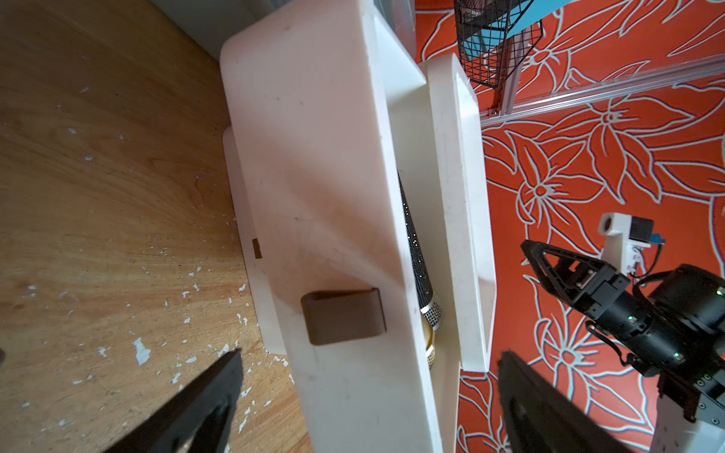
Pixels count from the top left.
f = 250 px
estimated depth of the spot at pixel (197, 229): 25.1 centimeters
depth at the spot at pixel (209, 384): 7.9 centimeters
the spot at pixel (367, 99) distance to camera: 9.5 centimeters
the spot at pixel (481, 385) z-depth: 70.0 centimeters
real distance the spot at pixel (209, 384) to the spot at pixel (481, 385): 81.7 centimeters
